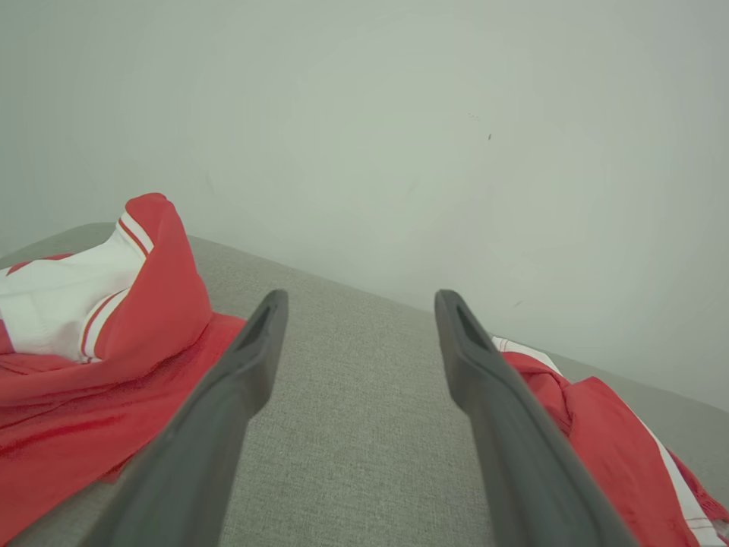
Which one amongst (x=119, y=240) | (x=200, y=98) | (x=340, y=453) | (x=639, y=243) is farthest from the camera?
(x=639, y=243)

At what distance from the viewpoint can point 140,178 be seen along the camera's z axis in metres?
0.585

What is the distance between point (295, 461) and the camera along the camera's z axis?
0.757 feet

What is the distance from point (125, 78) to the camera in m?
0.525

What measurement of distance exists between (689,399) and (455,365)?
696mm

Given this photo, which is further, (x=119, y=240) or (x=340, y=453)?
(x=119, y=240)

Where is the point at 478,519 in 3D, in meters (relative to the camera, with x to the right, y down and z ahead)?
(0.072, 0.156, 0.239)

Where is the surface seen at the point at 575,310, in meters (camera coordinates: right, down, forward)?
(0.377, 0.066, 0.676)

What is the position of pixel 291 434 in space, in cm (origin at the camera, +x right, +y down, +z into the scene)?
(-4.8, 10.6, 24.6)

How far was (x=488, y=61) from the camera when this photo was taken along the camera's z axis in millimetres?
517

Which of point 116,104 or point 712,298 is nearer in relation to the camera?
point 116,104

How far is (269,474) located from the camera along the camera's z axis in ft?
0.720

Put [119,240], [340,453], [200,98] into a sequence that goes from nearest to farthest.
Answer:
[340,453] < [119,240] < [200,98]

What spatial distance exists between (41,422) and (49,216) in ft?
1.953

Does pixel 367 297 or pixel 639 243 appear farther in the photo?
pixel 639 243

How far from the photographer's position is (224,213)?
0.607 meters

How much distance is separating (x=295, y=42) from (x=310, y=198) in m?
0.223

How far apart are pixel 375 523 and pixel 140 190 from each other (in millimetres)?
600

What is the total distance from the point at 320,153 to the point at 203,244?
0.745ft

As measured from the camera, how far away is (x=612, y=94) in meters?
0.533

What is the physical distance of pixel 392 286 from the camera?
0.657 meters

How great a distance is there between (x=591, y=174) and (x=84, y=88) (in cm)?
78.8

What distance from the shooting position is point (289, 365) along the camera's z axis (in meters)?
0.297
